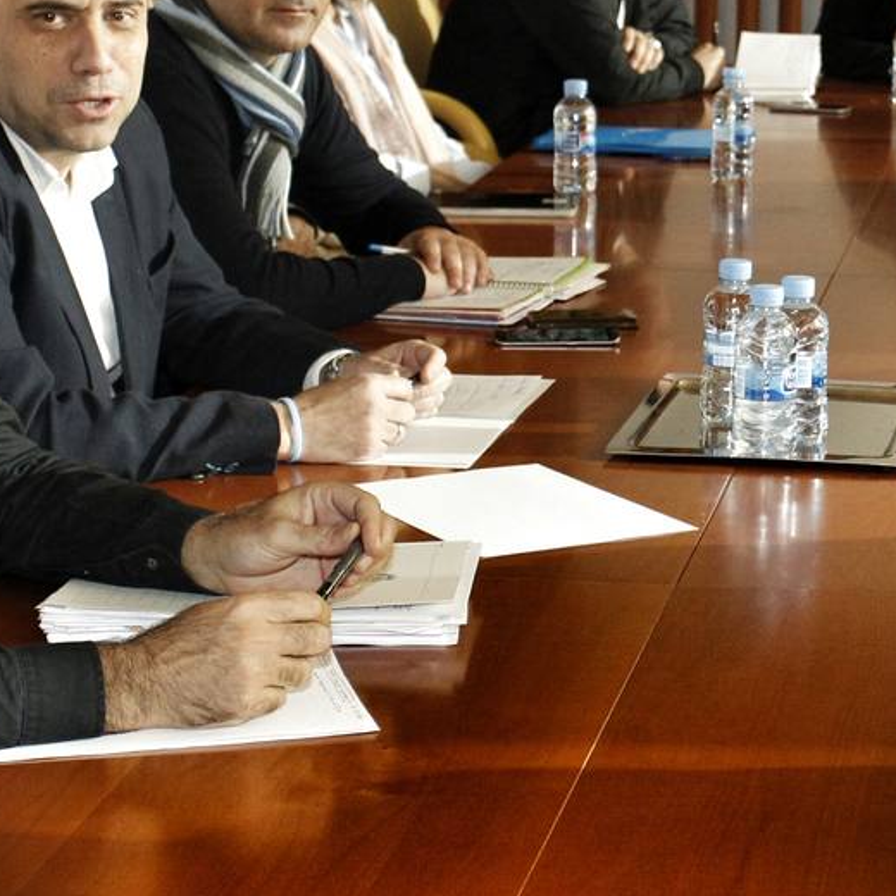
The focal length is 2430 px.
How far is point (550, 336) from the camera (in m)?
3.096
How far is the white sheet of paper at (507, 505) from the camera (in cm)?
233.6
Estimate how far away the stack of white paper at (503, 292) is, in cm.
335.9
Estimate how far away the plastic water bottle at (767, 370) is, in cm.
260.9
